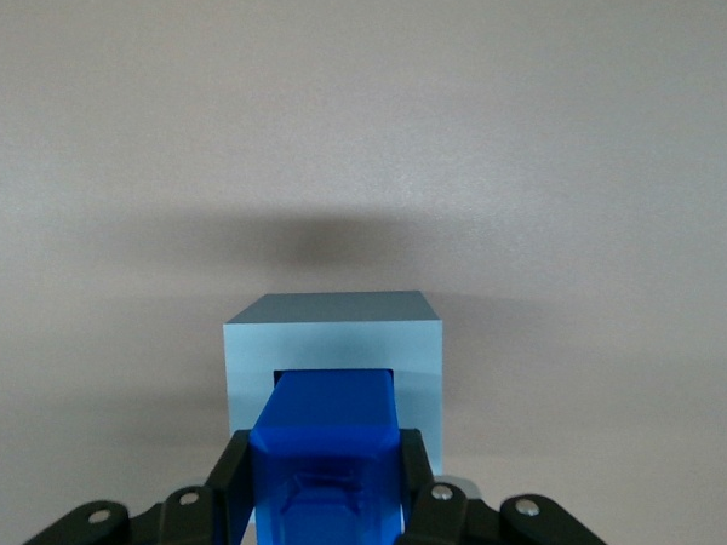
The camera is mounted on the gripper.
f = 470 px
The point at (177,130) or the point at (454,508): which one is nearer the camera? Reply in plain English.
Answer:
Of the point at (177,130) and the point at (454,508), the one in front from the camera's view is the point at (454,508).
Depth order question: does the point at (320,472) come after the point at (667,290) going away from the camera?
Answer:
nope
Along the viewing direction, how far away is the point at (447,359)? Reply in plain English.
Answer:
Relative to the camera, the point at (447,359) sits at a depth of 271 millimetres.
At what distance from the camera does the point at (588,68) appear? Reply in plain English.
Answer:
The distance from the camera to the point at (588,68) comes out to 257 millimetres.
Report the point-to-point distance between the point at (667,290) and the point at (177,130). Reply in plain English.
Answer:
The actual distance between the point at (667,290) and the point at (177,130) is close to 293 millimetres.
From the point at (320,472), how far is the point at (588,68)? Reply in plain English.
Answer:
As the crow flies, the point at (320,472) to the point at (588,68) is 250 millimetres.
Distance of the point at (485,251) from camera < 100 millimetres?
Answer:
nope
